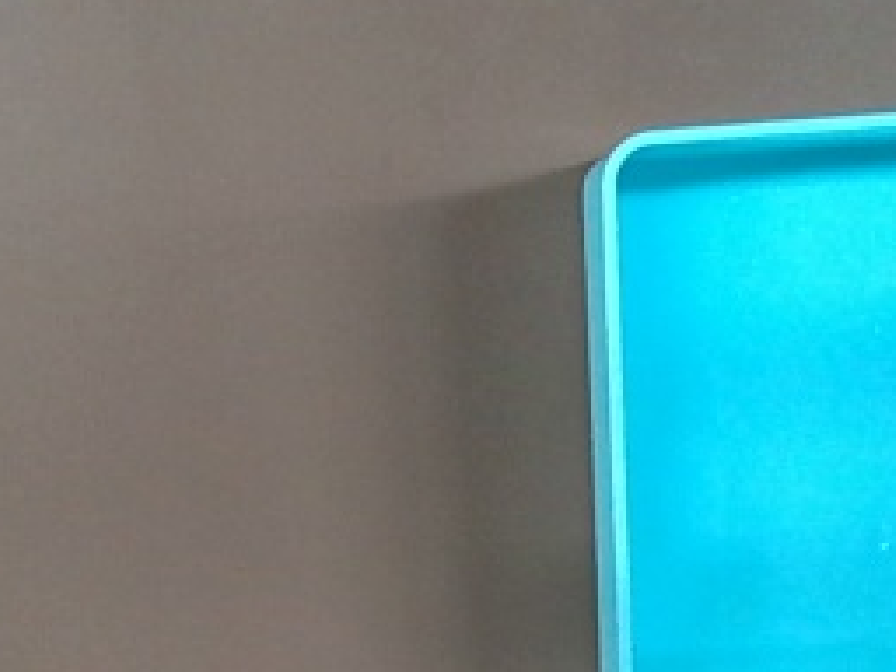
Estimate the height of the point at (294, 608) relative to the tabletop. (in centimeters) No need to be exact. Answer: 0 centimetres
